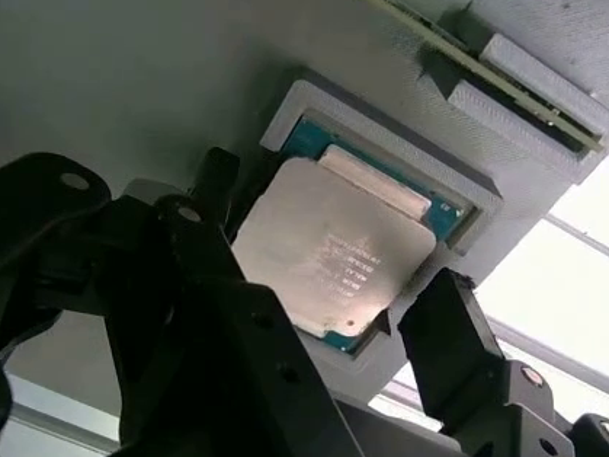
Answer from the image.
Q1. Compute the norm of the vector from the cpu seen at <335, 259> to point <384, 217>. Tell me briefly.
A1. The distance is about 0.016 m.

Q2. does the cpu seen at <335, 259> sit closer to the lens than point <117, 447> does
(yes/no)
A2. Yes

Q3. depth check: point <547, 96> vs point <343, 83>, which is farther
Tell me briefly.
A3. That's point <343, 83>.

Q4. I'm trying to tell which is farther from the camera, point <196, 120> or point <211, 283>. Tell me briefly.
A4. Point <196, 120> lies farther out.

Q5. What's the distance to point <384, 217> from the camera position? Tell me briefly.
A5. It's 0.137 m away.

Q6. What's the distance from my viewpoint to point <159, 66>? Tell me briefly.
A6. That's 0.135 m.

